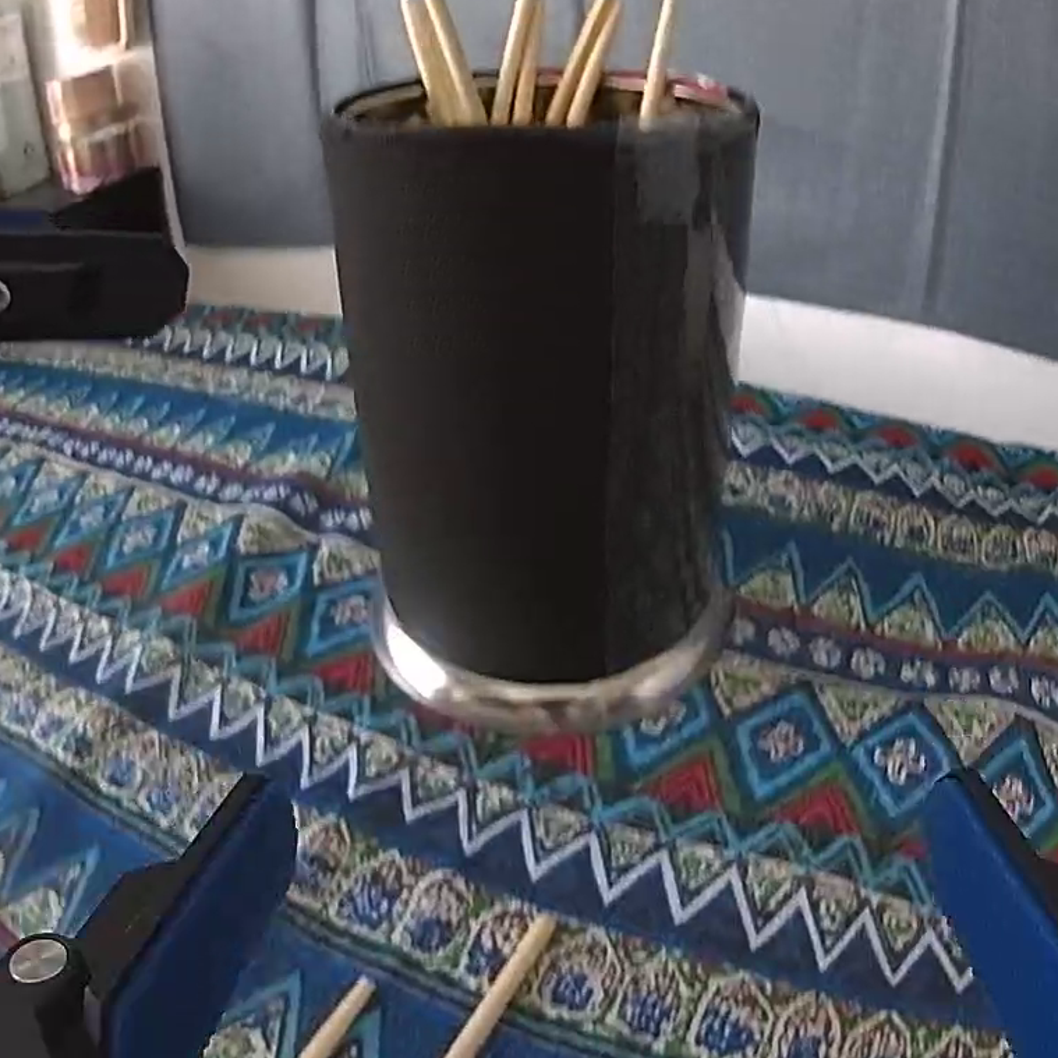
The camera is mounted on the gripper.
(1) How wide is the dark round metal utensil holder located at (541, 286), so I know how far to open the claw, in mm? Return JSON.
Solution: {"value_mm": 95}
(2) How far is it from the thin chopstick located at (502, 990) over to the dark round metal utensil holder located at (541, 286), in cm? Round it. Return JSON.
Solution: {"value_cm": 16}
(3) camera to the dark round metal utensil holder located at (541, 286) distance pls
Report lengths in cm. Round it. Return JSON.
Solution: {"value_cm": 17}
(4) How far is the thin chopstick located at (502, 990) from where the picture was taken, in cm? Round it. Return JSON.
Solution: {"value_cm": 18}
